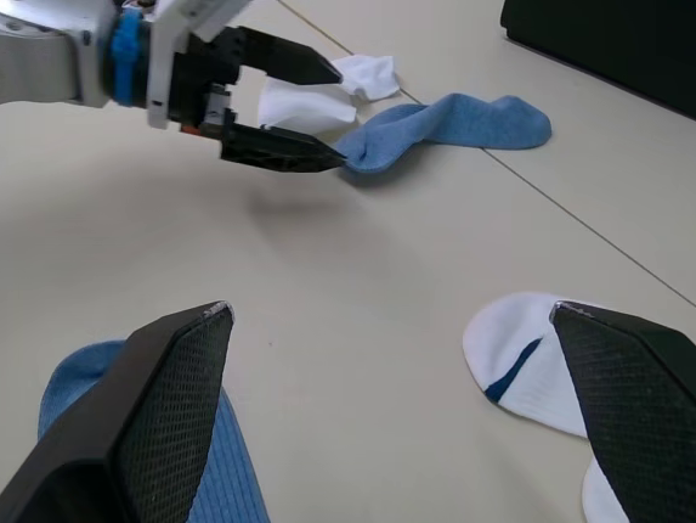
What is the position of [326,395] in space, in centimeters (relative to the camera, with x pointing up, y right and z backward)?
(-6.4, -1.0, -22.7)

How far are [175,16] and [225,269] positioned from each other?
5.36 inches

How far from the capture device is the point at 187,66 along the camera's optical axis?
262 mm

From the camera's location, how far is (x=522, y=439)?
213 mm

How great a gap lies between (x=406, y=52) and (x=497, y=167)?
215 millimetres

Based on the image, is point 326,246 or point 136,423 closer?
point 136,423

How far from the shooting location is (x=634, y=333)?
0.244 feet

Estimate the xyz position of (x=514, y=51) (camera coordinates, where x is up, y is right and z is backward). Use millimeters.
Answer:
(227, 181, -512)

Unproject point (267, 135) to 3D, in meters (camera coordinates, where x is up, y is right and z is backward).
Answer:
(0.072, -0.046, -0.274)

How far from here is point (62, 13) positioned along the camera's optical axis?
246 mm

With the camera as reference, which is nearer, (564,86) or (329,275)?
(329,275)

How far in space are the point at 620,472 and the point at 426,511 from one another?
5.23 inches

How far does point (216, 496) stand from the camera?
18.9cm

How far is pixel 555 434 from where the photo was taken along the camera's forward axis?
0.214 meters

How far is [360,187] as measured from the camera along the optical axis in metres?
0.336

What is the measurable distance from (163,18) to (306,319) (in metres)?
0.170

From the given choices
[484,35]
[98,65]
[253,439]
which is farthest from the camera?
[484,35]

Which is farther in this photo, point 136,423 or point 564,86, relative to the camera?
point 564,86

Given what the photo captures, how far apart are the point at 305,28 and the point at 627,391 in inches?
22.11

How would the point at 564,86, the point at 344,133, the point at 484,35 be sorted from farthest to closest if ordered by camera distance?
the point at 484,35 → the point at 564,86 → the point at 344,133

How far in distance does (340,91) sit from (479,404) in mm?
283

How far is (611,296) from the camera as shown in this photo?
0.873ft

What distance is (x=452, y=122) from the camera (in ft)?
1.225
